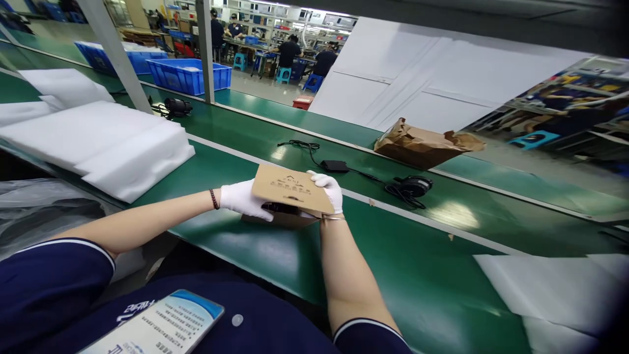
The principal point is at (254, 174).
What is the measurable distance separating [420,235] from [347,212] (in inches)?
9.15

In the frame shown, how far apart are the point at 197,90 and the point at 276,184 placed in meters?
1.086

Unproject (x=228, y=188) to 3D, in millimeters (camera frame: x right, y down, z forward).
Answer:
(-49, 35, 292)

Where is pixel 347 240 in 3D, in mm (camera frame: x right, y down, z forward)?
(196, 184, 322)

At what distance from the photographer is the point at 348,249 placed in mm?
309

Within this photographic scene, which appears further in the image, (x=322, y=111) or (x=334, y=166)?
(x=322, y=111)

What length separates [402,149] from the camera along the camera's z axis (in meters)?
0.773

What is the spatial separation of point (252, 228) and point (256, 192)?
0.231 meters

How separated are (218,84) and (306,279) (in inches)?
58.21

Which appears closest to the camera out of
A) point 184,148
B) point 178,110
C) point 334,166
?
point 184,148

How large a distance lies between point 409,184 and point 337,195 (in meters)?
0.439

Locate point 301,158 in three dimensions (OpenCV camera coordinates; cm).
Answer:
(24.1, -10.6, 76.8)

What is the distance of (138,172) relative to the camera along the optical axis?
1.307 feet

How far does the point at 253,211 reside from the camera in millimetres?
286

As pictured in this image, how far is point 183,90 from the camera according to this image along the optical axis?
1000 millimetres

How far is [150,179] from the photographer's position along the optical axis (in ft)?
1.456

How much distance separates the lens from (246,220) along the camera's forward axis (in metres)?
0.430

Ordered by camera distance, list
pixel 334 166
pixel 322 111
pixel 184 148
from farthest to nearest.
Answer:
pixel 322 111, pixel 334 166, pixel 184 148

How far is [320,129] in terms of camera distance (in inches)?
67.56

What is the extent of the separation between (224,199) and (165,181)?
0.325m

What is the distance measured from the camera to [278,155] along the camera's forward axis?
2925 mm

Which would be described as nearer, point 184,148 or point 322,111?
point 184,148
